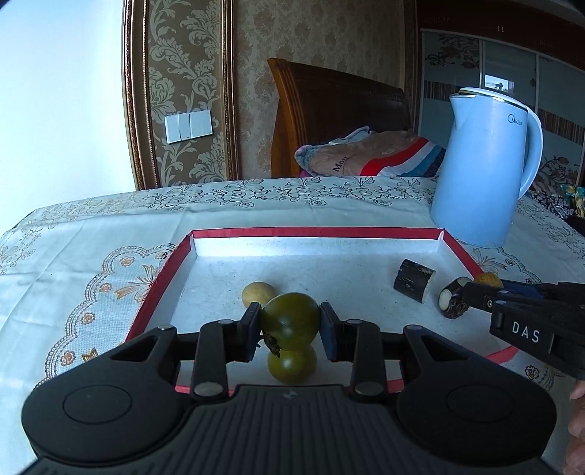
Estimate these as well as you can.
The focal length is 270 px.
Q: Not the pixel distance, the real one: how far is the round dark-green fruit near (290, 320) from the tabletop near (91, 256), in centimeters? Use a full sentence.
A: As the crow flies, the round dark-green fruit near (290, 320) to the tabletop near (91, 256) is 33.7 cm.
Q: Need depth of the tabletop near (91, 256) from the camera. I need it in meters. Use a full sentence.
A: From the lens, the tabletop near (91, 256) is about 0.318 m away.
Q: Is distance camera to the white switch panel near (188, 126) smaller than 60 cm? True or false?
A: False
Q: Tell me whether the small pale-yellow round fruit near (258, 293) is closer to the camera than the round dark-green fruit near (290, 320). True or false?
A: False
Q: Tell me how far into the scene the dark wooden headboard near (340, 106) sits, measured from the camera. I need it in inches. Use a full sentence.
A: The dark wooden headboard near (340, 106) sits 52.9 in from the camera.
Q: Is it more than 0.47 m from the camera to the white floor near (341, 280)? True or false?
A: False
